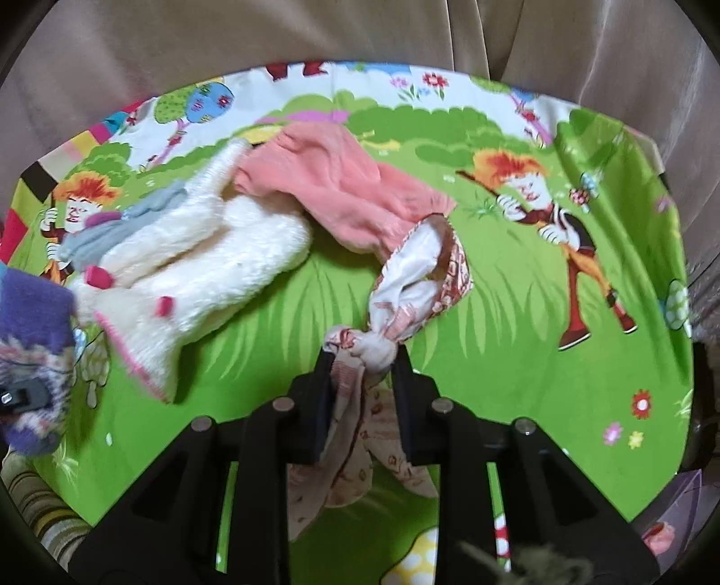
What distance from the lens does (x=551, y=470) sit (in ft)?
0.15

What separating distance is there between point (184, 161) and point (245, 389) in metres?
0.33

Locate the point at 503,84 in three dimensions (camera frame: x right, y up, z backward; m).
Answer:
(0.258, 0.361, -0.369)

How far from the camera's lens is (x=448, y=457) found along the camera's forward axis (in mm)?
56

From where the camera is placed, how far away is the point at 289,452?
62mm

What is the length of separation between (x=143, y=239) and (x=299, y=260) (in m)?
0.10

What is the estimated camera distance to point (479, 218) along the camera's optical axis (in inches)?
9.00

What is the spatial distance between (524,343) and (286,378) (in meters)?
0.16

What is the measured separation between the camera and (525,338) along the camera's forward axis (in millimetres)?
165

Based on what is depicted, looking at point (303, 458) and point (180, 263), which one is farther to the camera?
point (180, 263)

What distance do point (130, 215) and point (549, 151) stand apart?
0.49m

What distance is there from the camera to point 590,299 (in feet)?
0.59

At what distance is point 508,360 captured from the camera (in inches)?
6.17

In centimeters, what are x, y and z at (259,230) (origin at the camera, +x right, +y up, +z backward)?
(-6.5, 3.1, -16.3)

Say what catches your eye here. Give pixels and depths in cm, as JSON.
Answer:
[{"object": "pink garment", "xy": [338, 198], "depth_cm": 15.5}, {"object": "knotted floral cloth", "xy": [383, 347], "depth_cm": 10.5}]

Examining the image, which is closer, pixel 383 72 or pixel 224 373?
pixel 224 373

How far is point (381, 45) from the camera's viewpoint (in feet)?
1.08

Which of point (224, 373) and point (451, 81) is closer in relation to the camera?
point (224, 373)
